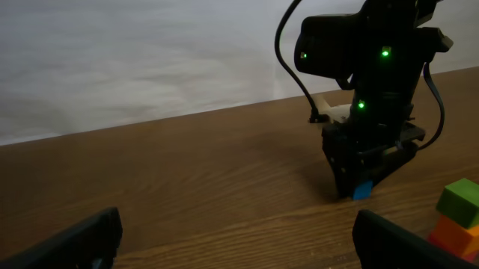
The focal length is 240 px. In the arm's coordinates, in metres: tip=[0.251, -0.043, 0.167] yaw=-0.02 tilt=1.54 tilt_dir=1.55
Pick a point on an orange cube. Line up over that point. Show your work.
Orange cube: at (458, 238)
Going straight down, the gripper lands: below the picture
Error right in the picture: about 0.192 m
Error up in the picture: about 0.097 m
Picture right, in the arm's axes = (cos(yaw), sin(yaw)) = (cos(-0.02), sin(-0.02)) = (1.000, -0.020)
Picture up, in the arm's axes = (-sin(yaw), cos(yaw)) = (0.020, 1.000)
Move = error right * picture right + error up * picture up = 0.192 * (1.000, -0.020) + 0.097 * (0.020, 1.000) = (0.194, 0.093) m
Target = tip + move = (0.251, -0.043) + (0.194, 0.093) = (0.445, 0.050) m
Distance to move = sqrt(0.194^2 + 0.093^2) = 0.215 m
Lined up before moving (within 0.02 m)? 0.215 >= 0.02, so no
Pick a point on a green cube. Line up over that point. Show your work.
Green cube: at (458, 204)
Going straight down, the gripper lands: below the picture
Error right in the picture: about 0.186 m
Error up in the picture: about 0.104 m
Picture right, in the arm's axes = (cos(yaw), sin(yaw)) = (cos(-0.02), sin(-0.02)) = (1.000, -0.020)
Picture up, in the arm's axes = (-sin(yaw), cos(yaw)) = (0.020, 1.000)
Move = error right * picture right + error up * picture up = 0.186 * (1.000, -0.020) + 0.104 * (0.020, 1.000) = (0.188, 0.100) m
Target = tip + move = (0.251, -0.043) + (0.188, 0.100) = (0.439, 0.057) m
Distance to move = sqrt(0.188^2 + 0.100^2) = 0.213 m
Lined up before moving (within 0.02 m)? 0.213 >= 0.02, so no
